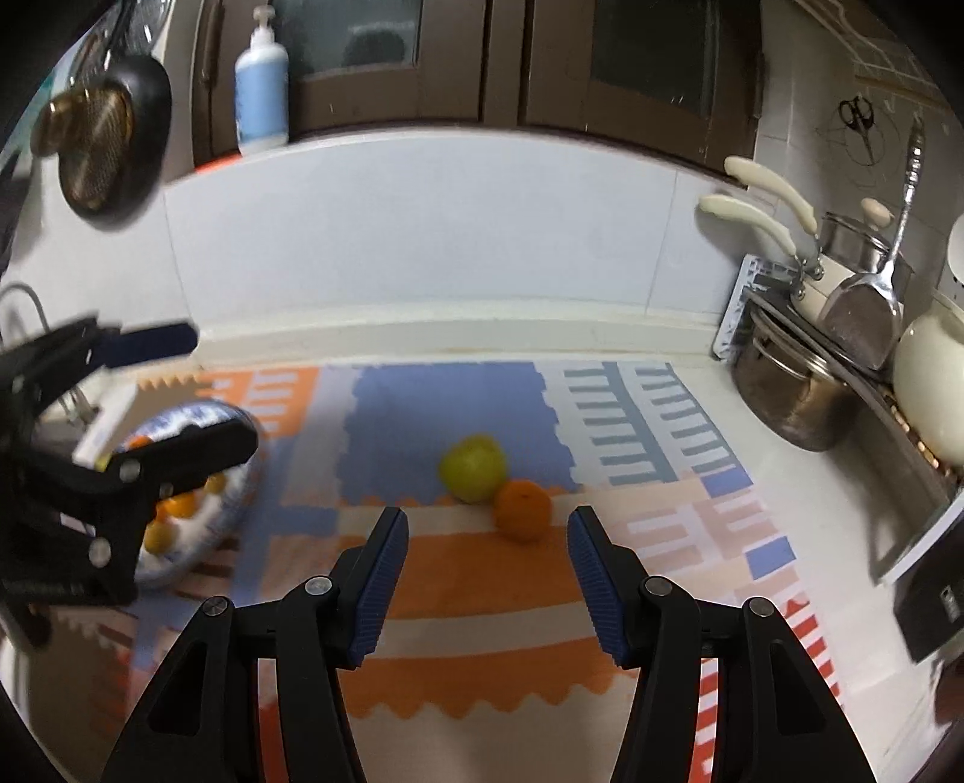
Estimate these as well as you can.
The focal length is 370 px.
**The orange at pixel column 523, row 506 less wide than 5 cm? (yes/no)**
Yes

